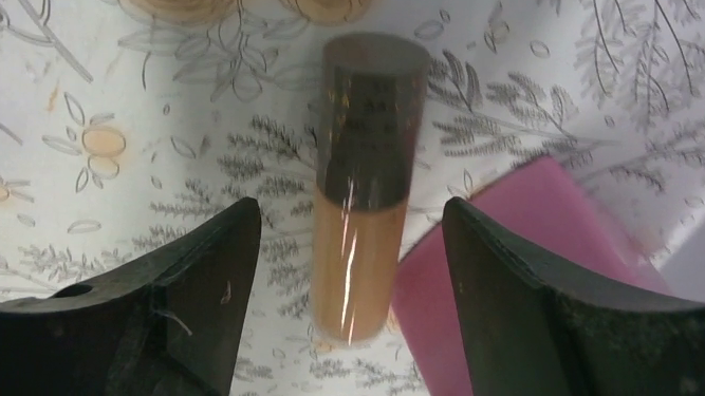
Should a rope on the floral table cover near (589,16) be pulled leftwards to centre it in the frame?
Yes.

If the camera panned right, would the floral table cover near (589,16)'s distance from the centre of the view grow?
No.

